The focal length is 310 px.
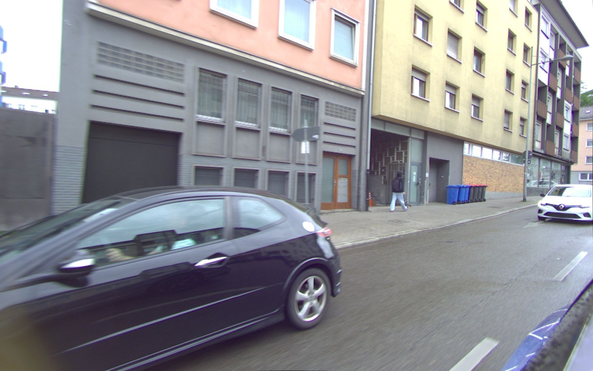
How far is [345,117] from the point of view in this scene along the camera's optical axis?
1258cm

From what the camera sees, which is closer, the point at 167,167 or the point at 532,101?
the point at 167,167

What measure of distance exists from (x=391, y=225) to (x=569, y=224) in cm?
707

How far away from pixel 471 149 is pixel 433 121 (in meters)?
5.67

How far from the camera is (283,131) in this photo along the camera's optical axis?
10.6 m

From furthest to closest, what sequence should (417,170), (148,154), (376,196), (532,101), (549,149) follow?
1. (549,149)
2. (532,101)
3. (376,196)
4. (417,170)
5. (148,154)

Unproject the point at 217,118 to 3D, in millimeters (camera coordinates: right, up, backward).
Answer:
(-2269, 1843, -9305)

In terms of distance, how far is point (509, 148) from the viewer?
23.0 metres

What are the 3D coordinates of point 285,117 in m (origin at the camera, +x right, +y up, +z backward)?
(-0.25, 2.23, -11.11)

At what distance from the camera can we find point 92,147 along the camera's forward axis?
7606 mm

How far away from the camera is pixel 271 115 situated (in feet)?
34.3

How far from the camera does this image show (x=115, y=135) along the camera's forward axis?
7.89 m

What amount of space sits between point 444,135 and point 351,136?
767 centimetres

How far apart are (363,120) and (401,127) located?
3.18 metres

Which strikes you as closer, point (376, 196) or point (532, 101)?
point (376, 196)

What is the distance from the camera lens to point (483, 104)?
1947cm

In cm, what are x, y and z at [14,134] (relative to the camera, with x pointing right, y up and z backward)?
(-592, 96, -653)

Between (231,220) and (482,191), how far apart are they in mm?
19611

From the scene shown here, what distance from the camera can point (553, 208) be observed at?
38.9 feet

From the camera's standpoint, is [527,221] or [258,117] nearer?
[258,117]

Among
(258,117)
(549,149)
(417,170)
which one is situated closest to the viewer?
(258,117)

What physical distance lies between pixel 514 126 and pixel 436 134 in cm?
1041

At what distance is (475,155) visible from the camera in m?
19.8
